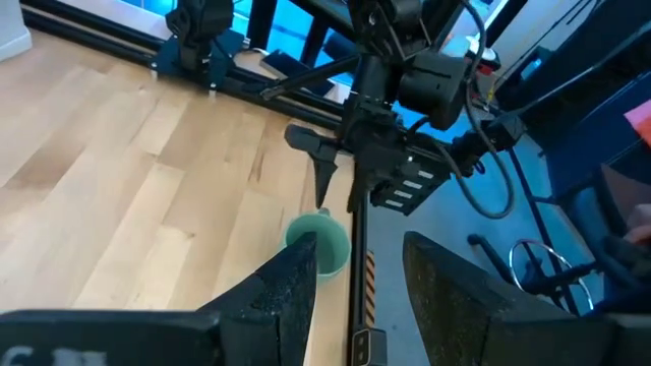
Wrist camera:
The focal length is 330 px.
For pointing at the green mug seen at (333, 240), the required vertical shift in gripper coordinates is down.
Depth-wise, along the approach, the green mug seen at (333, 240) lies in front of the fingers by 31.1 cm.
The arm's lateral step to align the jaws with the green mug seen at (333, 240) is 0.5 cm left.
